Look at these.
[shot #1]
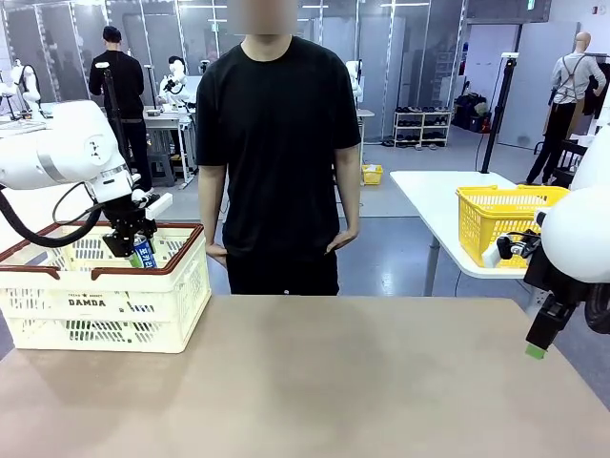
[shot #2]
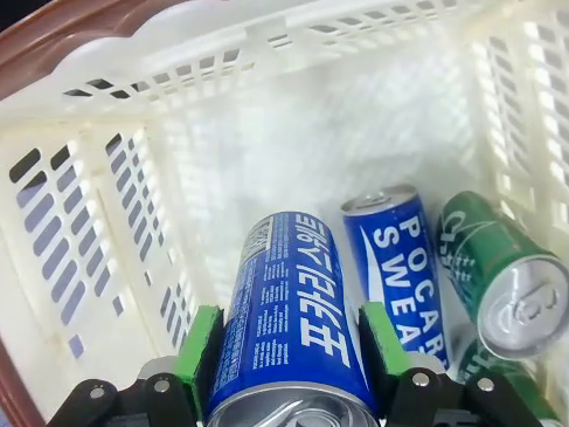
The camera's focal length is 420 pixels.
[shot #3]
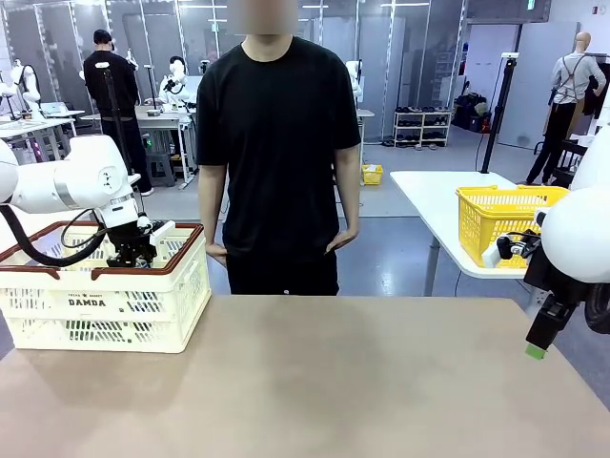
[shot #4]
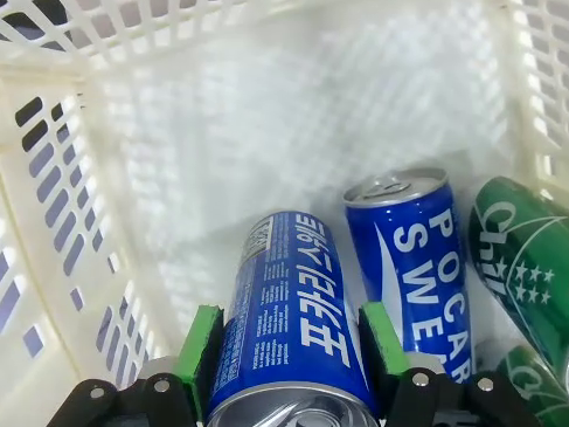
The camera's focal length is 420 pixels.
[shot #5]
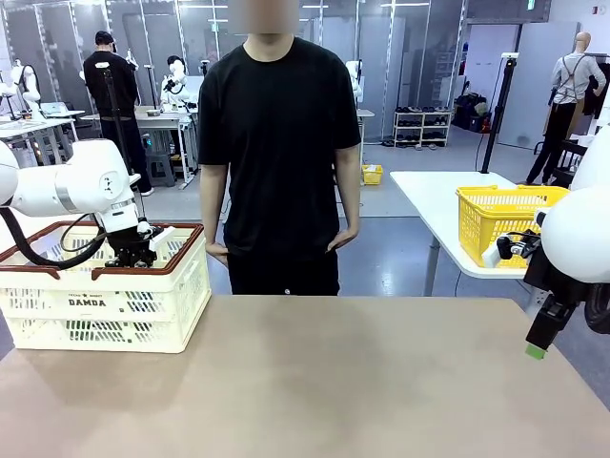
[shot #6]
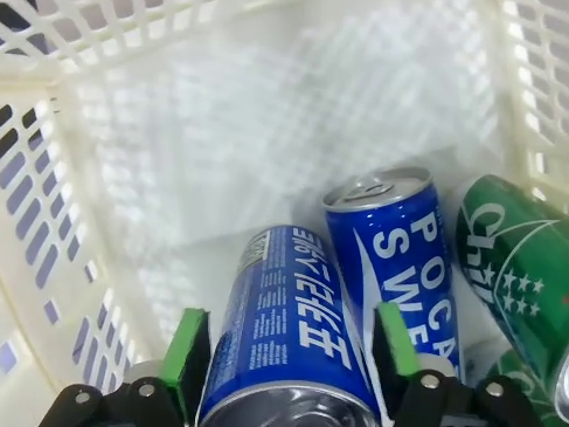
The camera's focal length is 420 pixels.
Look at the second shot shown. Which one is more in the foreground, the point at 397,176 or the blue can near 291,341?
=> the blue can near 291,341
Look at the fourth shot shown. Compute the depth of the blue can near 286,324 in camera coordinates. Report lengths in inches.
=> 4.8 inches
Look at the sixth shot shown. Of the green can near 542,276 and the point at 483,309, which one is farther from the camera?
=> the point at 483,309
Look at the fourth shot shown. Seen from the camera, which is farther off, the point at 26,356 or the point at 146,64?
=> the point at 146,64
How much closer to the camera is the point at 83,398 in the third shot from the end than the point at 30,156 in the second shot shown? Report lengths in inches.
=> 3.0 inches
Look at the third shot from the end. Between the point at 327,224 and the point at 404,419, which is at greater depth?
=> the point at 327,224
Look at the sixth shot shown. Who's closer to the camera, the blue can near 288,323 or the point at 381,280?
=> the blue can near 288,323
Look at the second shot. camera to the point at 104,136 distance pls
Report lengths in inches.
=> 9.2 inches
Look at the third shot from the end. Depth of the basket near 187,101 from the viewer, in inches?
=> 8.4 inches
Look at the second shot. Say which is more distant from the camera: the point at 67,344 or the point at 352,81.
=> the point at 352,81
